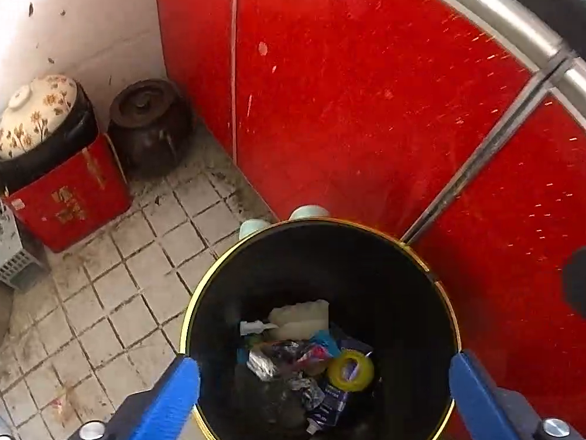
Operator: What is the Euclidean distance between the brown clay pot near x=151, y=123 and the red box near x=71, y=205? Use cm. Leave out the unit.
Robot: 25.6
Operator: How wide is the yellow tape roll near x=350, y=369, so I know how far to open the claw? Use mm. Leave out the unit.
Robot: 63
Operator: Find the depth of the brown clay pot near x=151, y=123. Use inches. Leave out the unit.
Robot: 27.4
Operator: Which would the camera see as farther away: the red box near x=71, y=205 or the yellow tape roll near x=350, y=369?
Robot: red box
